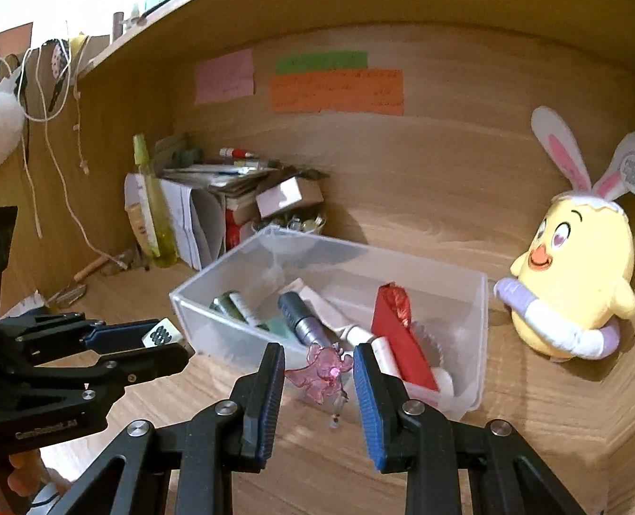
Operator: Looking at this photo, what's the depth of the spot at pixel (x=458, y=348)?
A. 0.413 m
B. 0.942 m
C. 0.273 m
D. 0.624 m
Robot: C
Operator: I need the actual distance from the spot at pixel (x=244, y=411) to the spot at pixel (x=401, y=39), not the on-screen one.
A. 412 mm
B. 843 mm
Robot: A
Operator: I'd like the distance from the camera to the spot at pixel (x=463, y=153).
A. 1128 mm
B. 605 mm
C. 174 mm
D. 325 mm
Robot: D
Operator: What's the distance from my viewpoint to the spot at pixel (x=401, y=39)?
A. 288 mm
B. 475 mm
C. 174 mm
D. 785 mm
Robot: A
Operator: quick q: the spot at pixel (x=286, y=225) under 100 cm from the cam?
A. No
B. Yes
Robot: B
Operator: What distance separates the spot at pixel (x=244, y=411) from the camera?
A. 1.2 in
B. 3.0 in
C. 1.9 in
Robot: B
